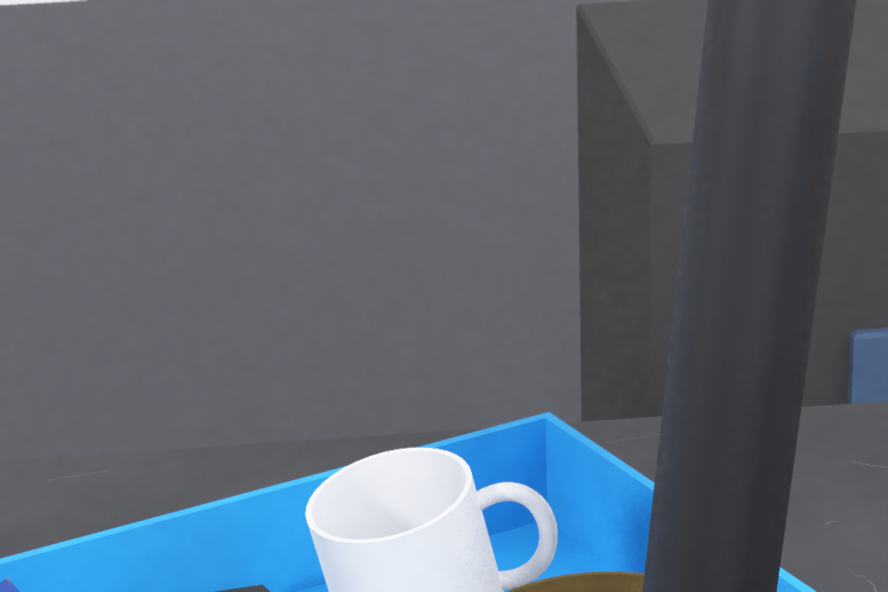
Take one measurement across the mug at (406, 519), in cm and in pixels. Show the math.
True span ~ 13.2 cm
Endpoints: (307, 519), (555, 519)
Span in pixels = 555 - 307 = 248 px
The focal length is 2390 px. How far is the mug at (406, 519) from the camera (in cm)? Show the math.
Depth = focal length * true span / span in pixels = 2390 * 13.2 / 248 = 127.2 cm
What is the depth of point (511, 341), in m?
3.56
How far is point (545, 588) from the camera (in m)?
1.35
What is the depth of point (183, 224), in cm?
408.5
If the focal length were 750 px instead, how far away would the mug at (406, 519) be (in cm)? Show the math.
Depth = focal length * true span / span in pixels = 750 * 13.2 / 248 = 39.9 cm
